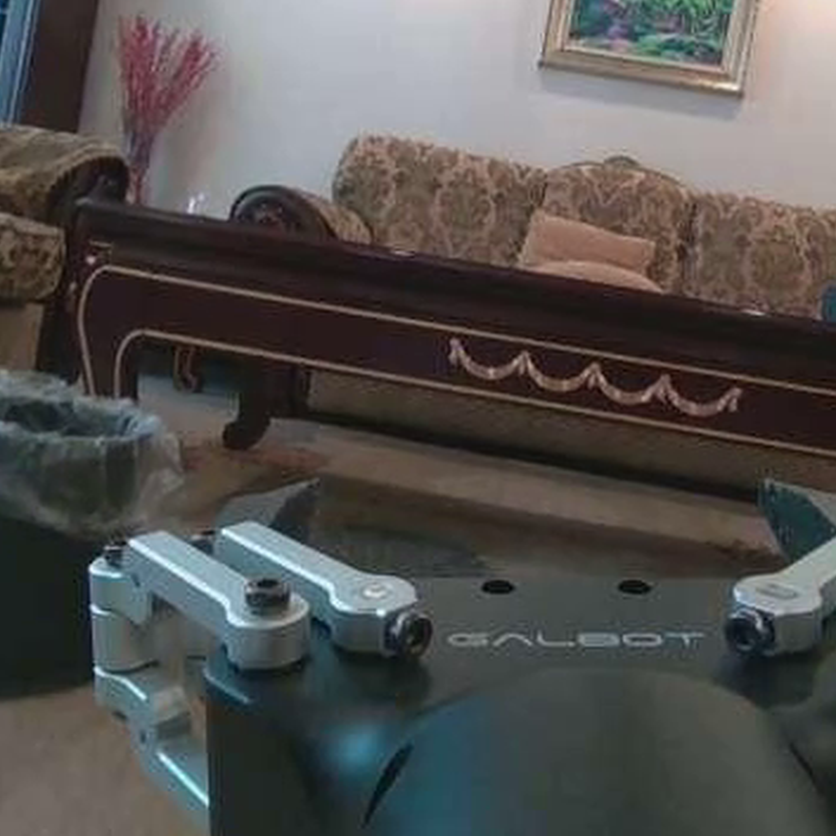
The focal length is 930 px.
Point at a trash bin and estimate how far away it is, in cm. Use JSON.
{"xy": [39, 470], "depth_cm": 90.3}
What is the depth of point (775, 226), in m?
3.255
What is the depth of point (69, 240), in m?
2.035
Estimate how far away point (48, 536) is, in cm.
92.3
